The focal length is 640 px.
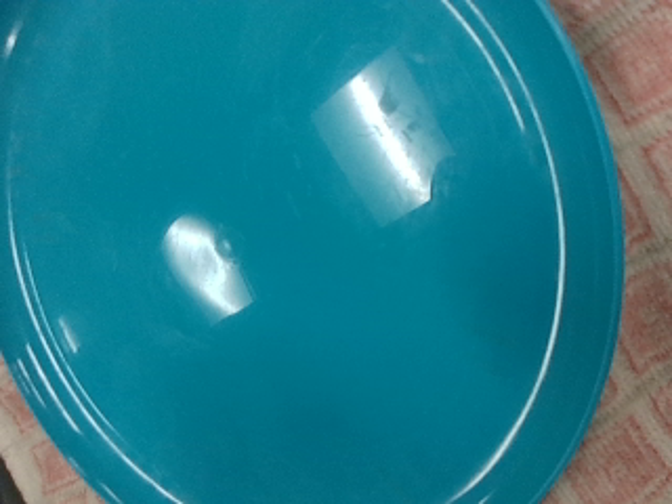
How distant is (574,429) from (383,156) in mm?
66

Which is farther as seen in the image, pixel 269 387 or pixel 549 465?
pixel 269 387

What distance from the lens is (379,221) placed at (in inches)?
5.47

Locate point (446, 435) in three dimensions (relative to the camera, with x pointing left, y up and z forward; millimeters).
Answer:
(-21, -40, 139)

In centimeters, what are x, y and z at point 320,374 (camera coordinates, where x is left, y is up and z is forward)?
(0.6, -2.9, 15.1)

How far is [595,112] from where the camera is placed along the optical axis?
0.11 m

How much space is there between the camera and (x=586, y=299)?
0.12 meters

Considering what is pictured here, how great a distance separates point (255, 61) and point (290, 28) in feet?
0.04

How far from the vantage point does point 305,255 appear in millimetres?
148

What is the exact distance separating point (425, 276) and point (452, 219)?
0.54 inches

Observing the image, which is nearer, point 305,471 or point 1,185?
point 305,471

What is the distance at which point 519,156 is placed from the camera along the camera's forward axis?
0.12m

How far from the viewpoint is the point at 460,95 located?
0.13 meters

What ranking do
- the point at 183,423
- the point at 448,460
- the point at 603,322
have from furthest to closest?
1. the point at 183,423
2. the point at 448,460
3. the point at 603,322

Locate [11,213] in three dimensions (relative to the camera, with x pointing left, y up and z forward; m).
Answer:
(0.097, 0.011, 0.187)

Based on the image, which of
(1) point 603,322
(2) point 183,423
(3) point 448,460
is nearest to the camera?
(1) point 603,322

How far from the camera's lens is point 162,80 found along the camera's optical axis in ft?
0.52

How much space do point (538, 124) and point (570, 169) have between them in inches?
0.40

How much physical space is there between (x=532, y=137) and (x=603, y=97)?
15 mm

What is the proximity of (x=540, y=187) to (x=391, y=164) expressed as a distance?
0.03m

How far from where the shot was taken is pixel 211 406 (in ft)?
0.55

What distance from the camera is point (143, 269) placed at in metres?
0.17
